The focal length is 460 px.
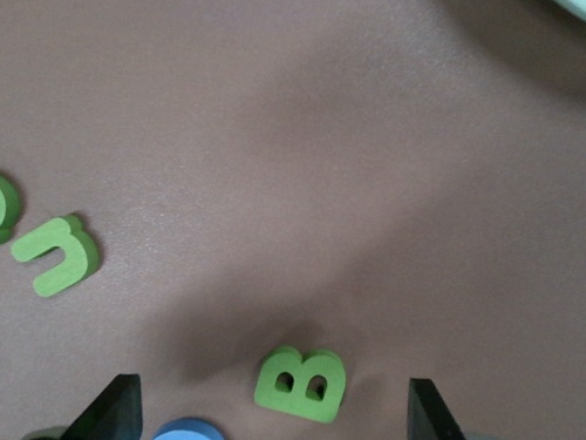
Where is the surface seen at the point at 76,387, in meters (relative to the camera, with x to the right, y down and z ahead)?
(-0.082, 0.063, 0.171)

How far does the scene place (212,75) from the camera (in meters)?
0.159

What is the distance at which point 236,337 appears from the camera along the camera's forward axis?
0.168m

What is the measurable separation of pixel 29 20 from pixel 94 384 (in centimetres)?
13.2

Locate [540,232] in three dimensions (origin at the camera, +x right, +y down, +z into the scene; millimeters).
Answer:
(90, 5, 162)

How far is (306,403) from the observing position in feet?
0.527

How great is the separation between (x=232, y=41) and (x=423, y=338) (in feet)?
0.415

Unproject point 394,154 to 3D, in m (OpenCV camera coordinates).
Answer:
(0.036, -0.023, 0.160)

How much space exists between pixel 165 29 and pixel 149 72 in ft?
0.051

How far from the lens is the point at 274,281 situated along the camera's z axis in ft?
0.543

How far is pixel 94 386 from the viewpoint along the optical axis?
0.561 ft

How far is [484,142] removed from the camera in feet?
0.522

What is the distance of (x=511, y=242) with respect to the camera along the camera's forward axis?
162 mm

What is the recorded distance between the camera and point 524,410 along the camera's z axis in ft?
0.551

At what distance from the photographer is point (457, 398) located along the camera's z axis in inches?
6.62

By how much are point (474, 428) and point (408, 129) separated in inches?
4.54

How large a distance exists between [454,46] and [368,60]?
3.0cm

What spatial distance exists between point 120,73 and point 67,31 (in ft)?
0.075
